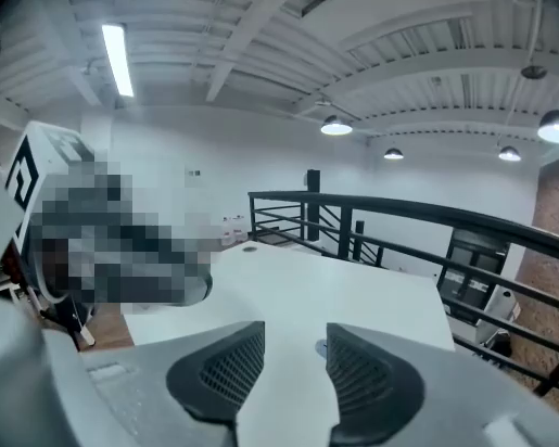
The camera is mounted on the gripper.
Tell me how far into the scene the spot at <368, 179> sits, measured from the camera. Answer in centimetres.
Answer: 520.8
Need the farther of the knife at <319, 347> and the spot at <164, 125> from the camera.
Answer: spot at <164, 125>
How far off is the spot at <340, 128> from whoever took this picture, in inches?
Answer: 91.9
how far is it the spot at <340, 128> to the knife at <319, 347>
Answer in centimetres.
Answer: 285.9
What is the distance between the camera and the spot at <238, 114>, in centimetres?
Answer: 290.9
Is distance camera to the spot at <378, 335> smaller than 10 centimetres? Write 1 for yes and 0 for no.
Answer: 1
